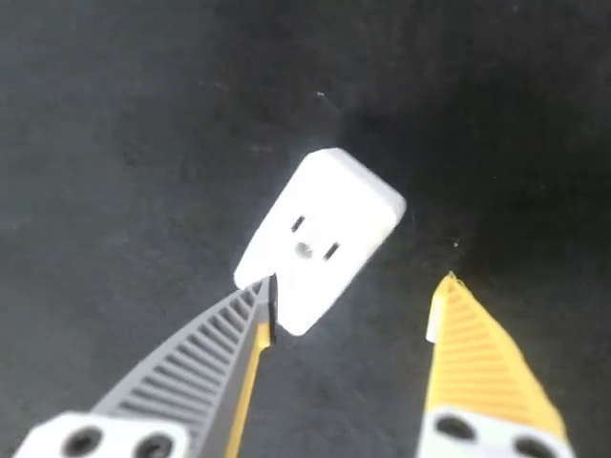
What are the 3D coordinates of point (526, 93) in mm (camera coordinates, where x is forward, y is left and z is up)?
(114, -60, 34)

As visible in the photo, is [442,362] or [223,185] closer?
[442,362]

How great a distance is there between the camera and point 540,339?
124mm

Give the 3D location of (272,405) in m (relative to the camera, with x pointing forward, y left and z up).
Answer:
(0.163, 0.009, -0.068)

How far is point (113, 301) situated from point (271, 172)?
0.306 ft

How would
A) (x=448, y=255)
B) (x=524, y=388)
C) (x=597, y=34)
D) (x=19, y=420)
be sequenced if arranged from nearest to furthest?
(x=524, y=388)
(x=597, y=34)
(x=448, y=255)
(x=19, y=420)

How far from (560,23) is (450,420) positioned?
98mm

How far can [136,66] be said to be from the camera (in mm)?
156

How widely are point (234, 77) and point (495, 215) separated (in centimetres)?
9.1

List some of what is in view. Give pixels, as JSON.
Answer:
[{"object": "outlet socket", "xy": [320, 234]}]

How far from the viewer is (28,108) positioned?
180 mm

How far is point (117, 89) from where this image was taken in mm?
161

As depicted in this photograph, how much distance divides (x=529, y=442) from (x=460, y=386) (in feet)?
0.05

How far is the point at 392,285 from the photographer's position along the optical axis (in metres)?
0.14

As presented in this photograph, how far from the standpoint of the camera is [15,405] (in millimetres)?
225

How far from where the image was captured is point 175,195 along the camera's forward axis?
0.528ft

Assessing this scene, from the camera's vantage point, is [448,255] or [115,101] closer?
[448,255]

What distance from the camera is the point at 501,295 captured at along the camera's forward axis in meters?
0.13
